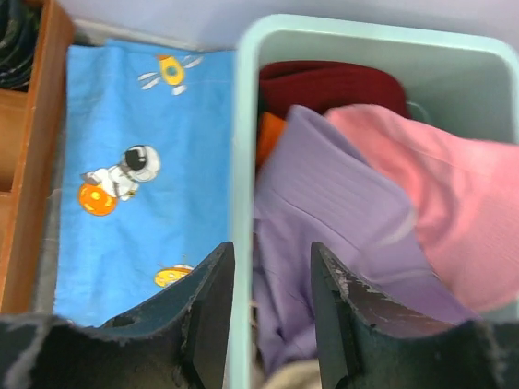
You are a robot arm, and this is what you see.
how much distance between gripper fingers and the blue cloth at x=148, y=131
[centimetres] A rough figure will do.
25 centimetres.

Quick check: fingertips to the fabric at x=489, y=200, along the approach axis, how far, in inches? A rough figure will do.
2 inches.

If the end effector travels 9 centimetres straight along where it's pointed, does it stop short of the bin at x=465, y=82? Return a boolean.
True

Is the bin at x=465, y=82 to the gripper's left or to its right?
Right.

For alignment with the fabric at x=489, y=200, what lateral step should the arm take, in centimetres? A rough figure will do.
Right by 13 centimetres.

